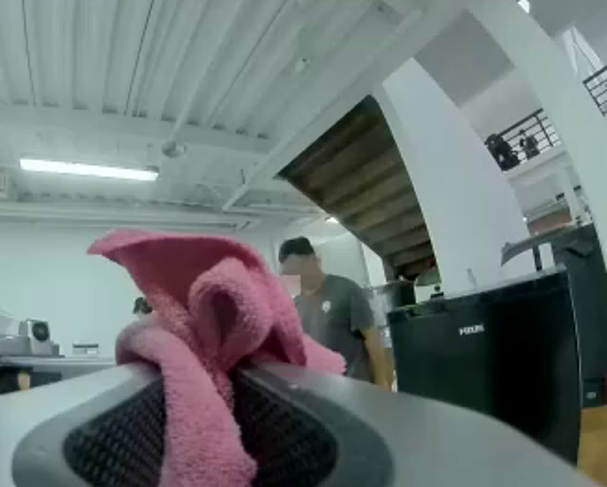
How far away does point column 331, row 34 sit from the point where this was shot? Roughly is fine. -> That's 174cm.
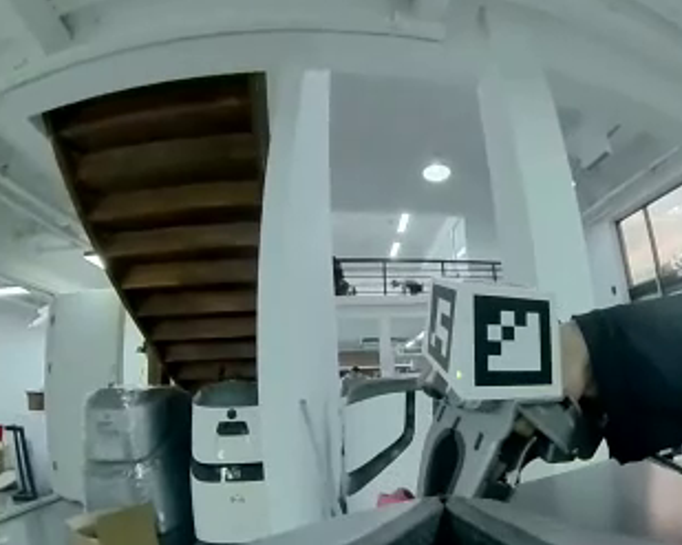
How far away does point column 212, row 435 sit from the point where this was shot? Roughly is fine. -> That's 163cm.
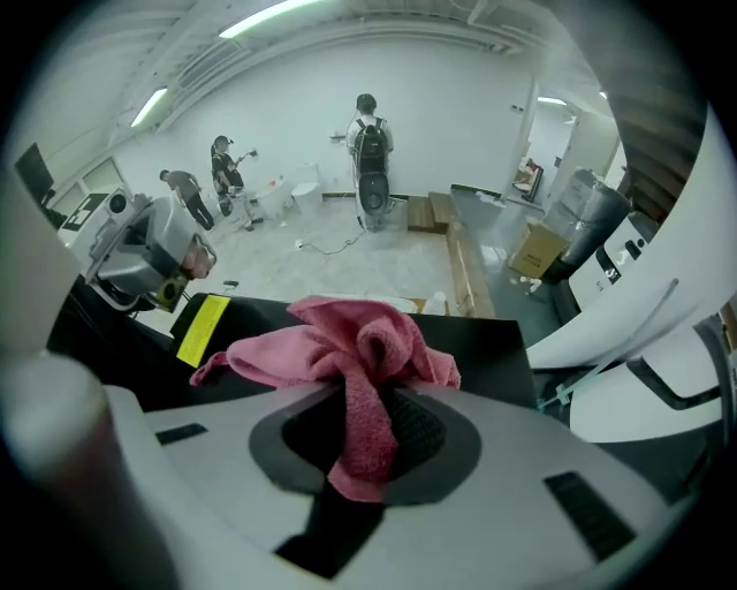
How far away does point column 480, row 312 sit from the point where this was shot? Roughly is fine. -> That's 119cm.
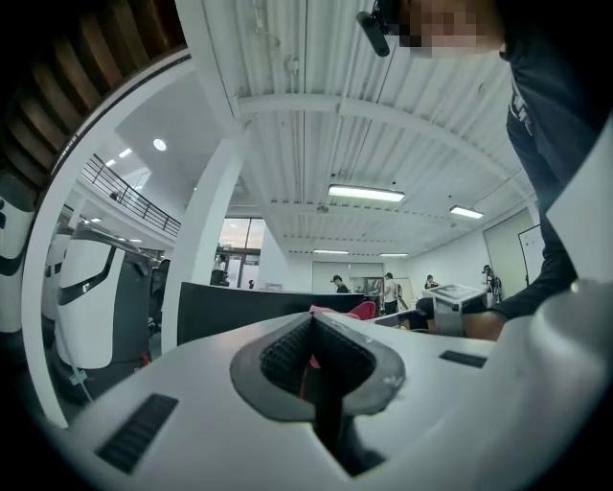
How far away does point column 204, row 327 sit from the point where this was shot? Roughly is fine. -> That's 20cm.
